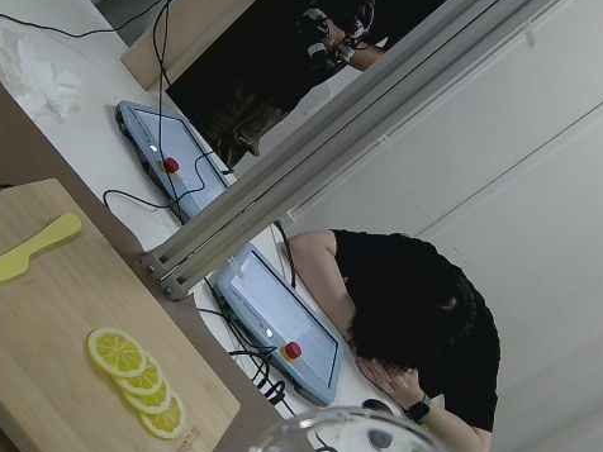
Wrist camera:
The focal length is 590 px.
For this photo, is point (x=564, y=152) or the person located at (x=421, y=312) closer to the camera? The person located at (x=421, y=312), by the look of it.
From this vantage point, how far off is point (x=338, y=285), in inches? The depth is 51 inches.
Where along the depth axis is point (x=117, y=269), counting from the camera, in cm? Roughly 63 centimetres from the viewpoint.
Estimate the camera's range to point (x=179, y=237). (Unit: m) Somewhere near 0.67 metres.
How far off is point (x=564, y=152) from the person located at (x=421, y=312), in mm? I get 1443 millimetres.
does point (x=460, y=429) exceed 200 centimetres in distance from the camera No.
